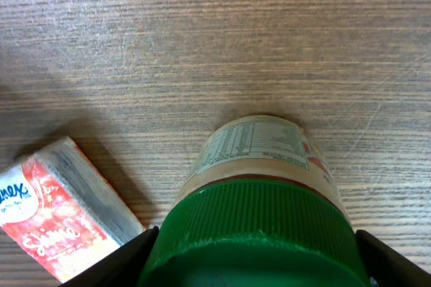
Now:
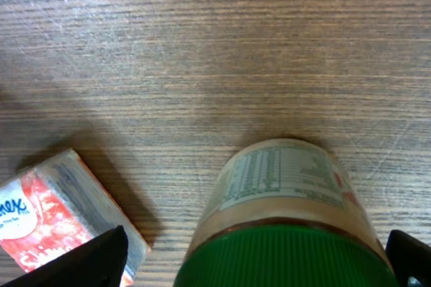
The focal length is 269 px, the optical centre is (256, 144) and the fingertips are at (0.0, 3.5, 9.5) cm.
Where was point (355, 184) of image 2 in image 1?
[333, 162]
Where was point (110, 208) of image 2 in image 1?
[106, 192]
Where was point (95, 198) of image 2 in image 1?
[92, 182]
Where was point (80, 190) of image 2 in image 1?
[78, 175]
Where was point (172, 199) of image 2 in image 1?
[165, 182]
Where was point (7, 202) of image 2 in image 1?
[9, 186]
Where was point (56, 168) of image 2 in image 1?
[55, 154]
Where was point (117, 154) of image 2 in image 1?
[112, 141]
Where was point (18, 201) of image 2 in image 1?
[20, 185]
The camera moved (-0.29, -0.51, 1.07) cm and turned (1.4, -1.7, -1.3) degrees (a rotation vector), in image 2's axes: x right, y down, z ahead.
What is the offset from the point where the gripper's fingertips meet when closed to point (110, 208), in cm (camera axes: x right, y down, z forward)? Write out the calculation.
Same point in image 1: (106, 192)
Lens distortion: small
With the camera's turn undone = (106, 192) rotated by (-1.4, 1.7, 1.3) degrees = (115, 195)
Shift in y = 195 - 208 = -13 px
Pixels from centre = 195 - 144 = 51 px
Depth = (focal length · move down - pixels from centre · move ahead) / shift = (269 · (-0.51) - 51 · 1.07) / (-13) = (-137.19 - 54.57) / (-13) = -191.76 / (-13) = 14.8 cm
Right of the camera = (x - centre x) · depth / focal length = (110 - 256) · 14.8 / 269 = -8.0 cm
Down from the camera = (y - centre y) · depth / focal length = (208 - 144) · 14.8 / 269 = 3.5 cm
From the fingertips = (right, down, depth) - fingertips = (-8.0, 3.5, 14.8) - (0.0, 3.5, 9.5) = (-8.0, 0.0, 5.3) cm
Is that point where the fingertips would close? no
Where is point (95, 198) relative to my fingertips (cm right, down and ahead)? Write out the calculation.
Same point in image 1: (92, 182)
Lens distortion: small
With the camera's turn undone = (92, 182) rotated by (-1.4, 1.7, 1.3) degrees = (101, 184)
Shift in y = 184 - 198 = -14 px
Pixels from centre = 184 - 144 = 40 px
Depth = (focal length · move down - pixels from centre · move ahead) / shift = (269 · (-0.51) - 40 · 1.07) / (-14) = (-137.19 - 42.8) / (-14) = -179.99 / (-14) = 12.9 cm
Right of the camera = (x - centre x) · depth / focal length = (95 - 256) · 12.9 / 269 = -7.7 cm
Down from the camera = (y - centre y) · depth / focal length = (198 - 144) · 12.9 / 269 = 2.6 cm
From the fingertips = (right, down, depth) - fingertips = (-7.7, 2.6, 12.9) - (0.0, 3.5, 9.5) = (-7.7, -0.9, 3.4) cm
Is that point where the fingertips would close? no
